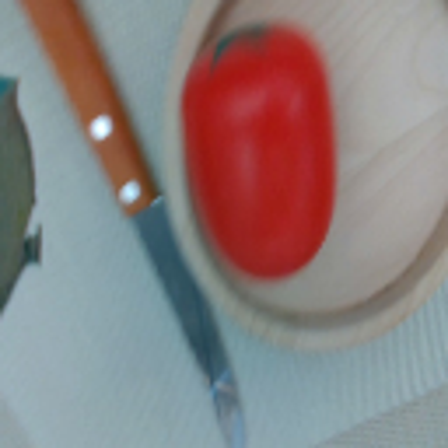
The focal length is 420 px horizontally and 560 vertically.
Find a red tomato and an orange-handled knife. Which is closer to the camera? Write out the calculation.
Red tomato: at (257, 148), depth ≈ 14.3 cm
Orange-handled knife: at (106, 131), depth ≈ 17.1 cm
Compare the depths: 14.3 < 17.1
Answer: red tomato
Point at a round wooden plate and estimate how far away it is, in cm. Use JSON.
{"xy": [393, 264], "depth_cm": 18.4}
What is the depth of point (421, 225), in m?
0.179
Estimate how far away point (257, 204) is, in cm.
14.9
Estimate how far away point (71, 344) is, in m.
0.211
